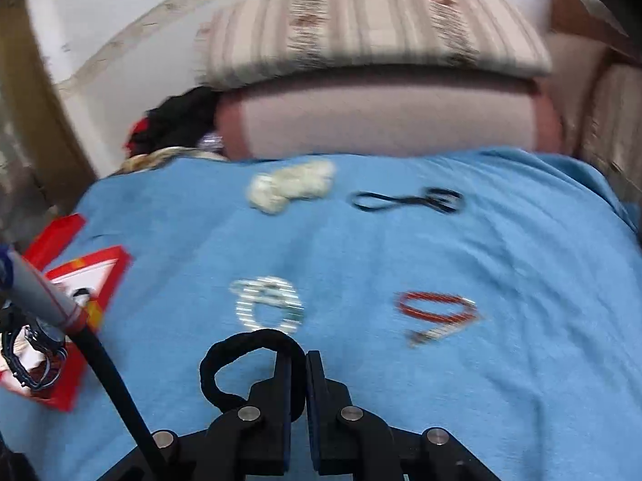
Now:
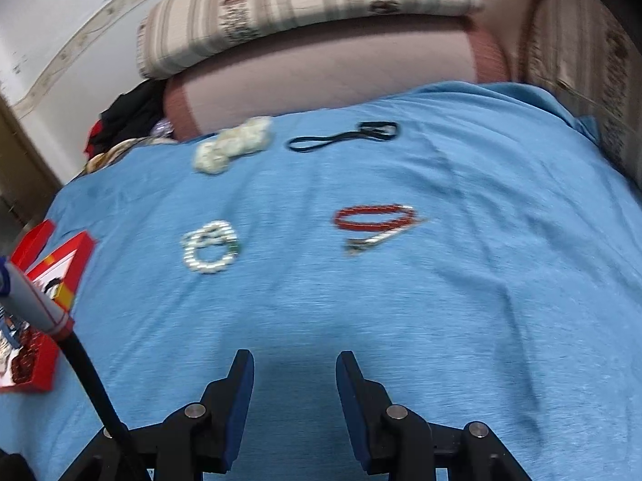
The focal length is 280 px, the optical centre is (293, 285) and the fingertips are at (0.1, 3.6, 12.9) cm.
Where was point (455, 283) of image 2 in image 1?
[501, 390]
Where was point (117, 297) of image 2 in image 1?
[156, 333]
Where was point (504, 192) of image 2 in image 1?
[554, 297]
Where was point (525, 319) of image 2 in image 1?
[550, 427]
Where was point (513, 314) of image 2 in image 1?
[541, 423]
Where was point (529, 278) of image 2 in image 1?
[561, 389]
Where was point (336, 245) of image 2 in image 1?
[397, 333]
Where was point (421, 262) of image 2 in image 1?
[474, 363]
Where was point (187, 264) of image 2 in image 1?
[240, 320]
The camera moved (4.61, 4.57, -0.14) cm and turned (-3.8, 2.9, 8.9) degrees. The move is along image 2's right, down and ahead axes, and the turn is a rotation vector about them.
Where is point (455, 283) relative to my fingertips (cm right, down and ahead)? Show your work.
Match in image 1: (501, 390)
Lens distortion: too large to triangulate
Depth ≈ 17.5 cm
Right of the camera ≈ 11.5 cm
Down from the camera ≈ -0.1 cm
From the fingertips = (right, down, depth) - fingertips = (11.5, -0.1, 17.5) - (0.1, 3.6, 12.9) = (11.4, -3.7, 4.6) cm
Between the fingers? no
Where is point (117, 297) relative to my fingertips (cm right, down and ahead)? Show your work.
Match in image 1: (156, 333)
Lens distortion: too large to triangulate
Depth ≈ 27.8 cm
Right of the camera ≈ -20.4 cm
Down from the camera ≈ 1.4 cm
From the fingertips = (right, down, depth) - fingertips = (-20.4, 1.4, 27.8) - (0.1, 3.6, 12.9) = (-20.5, -2.2, 14.9) cm
Between the fingers? no
